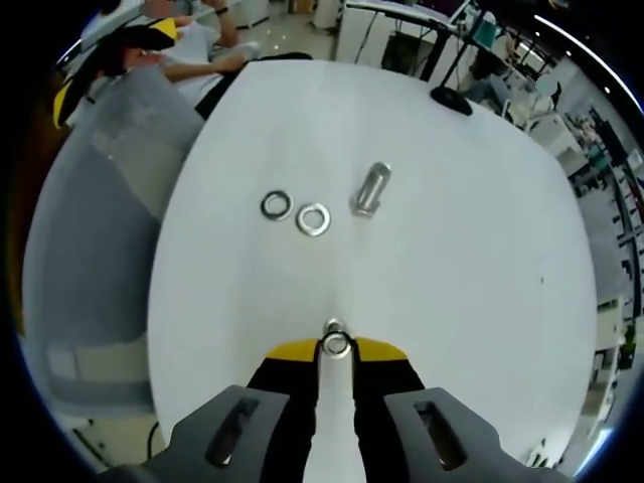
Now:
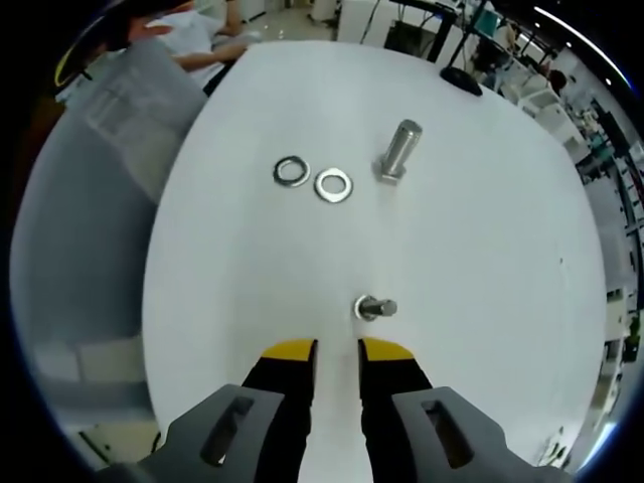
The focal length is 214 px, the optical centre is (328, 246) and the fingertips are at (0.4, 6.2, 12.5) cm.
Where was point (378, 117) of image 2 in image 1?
[361, 148]
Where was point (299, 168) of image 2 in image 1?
[283, 203]
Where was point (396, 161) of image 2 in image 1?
[370, 198]
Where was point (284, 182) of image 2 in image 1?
[270, 216]
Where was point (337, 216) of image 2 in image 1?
[316, 247]
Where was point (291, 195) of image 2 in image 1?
[276, 228]
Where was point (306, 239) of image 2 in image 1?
[288, 268]
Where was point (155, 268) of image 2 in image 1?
[160, 283]
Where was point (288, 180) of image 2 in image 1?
[274, 214]
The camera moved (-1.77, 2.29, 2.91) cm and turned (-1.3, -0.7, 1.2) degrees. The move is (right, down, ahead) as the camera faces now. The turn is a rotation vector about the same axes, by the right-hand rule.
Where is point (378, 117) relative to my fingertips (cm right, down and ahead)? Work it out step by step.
In image 1: (361, 148)
Lens distortion: too large to triangulate
Depth ≈ 22.4 cm
Right of the camera ≈ 6.1 cm
Down from the camera ≈ -15.9 cm
Offset = (right, down, depth) − fingertips = (6.1, -15.9, 22.4) − (0.4, 6.2, 12.5) = (5.7, -22.1, 9.9) cm
Between the fingers? no
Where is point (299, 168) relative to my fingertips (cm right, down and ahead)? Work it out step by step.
In image 1: (283, 203)
Lens distortion: too large to triangulate
Depth ≈ 19.2 cm
Right of the camera ≈ -2.8 cm
Down from the camera ≈ -7.4 cm
Offset = (right, down, depth) − fingertips = (-2.8, -7.4, 19.2) − (0.4, 6.2, 12.5) = (-3.2, -13.6, 6.7) cm
Between the fingers? no
